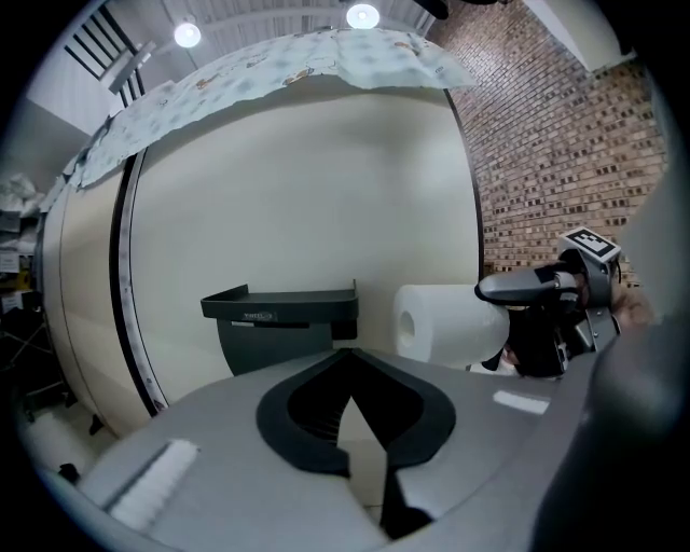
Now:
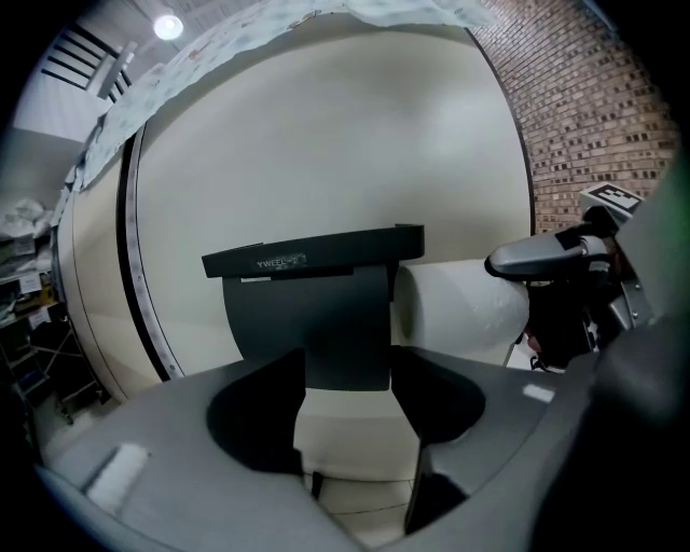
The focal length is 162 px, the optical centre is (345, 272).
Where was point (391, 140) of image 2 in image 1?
[357, 209]
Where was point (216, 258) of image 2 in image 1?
[213, 304]
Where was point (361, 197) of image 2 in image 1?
[329, 256]
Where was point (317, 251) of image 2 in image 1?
[285, 312]
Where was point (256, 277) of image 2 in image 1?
[242, 322]
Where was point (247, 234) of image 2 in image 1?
[235, 274]
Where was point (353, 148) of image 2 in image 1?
[325, 214]
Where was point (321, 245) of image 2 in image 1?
[288, 308]
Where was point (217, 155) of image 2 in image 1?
[214, 199]
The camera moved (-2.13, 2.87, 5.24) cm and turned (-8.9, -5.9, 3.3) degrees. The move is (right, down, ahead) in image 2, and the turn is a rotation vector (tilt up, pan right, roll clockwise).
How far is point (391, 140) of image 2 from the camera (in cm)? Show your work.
In image 1: (357, 209)
Lens distortion: too large to triangulate
Estimated depth: about 16.0 cm
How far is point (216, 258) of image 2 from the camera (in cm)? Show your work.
In image 1: (213, 304)
Lens distortion: too large to triangulate
Estimated depth: about 10.7 cm
